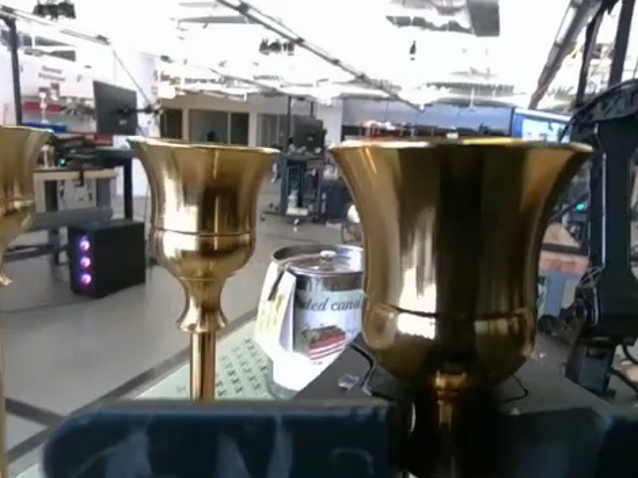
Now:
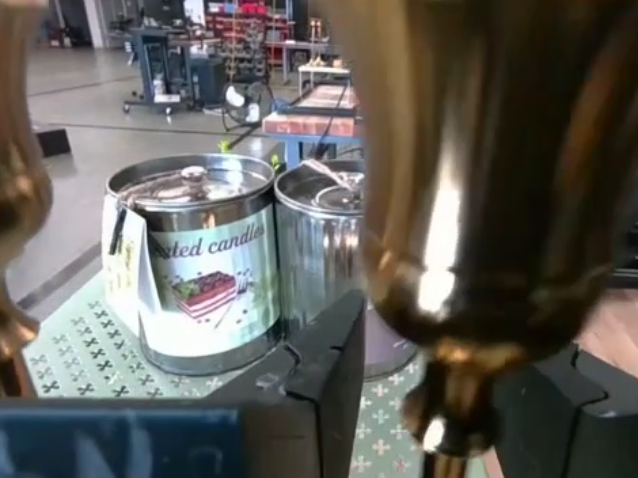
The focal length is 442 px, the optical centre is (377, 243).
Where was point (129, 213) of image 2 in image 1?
[285, 273]
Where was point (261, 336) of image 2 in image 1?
hidden
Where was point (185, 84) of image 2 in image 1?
[314, 201]
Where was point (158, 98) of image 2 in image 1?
[289, 210]
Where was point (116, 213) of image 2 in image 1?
[276, 273]
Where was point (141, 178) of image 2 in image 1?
[294, 255]
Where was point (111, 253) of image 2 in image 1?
[268, 299]
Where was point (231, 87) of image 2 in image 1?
[353, 206]
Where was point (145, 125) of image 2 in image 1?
[277, 232]
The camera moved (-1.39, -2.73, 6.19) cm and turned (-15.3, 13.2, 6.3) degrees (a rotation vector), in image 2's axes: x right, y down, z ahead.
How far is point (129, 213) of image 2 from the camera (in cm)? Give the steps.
Same point in image 1: (285, 273)
Lens distortion: small
With the camera's turn undone = (285, 273) rotated by (15.3, -13.2, -6.3) degrees = (166, 168)
Disparity in y = 168 − 213 = -45 px
Pixels from centre = 168 − 243 = -75 px
Depth = (focal length × move down − pixels from centre × move ahead) ÷ disparity = (442 × (-2.73) − (-75) × 6.19) ÷ (-45) = (-1206.66 − (-464.25)) ÷ (-45) = -742.41 ÷ (-45) = 16.5 cm
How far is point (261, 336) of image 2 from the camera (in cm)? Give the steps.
Same point in image 1: hidden, so can't triangulate
Depth ≈ 22.6 cm
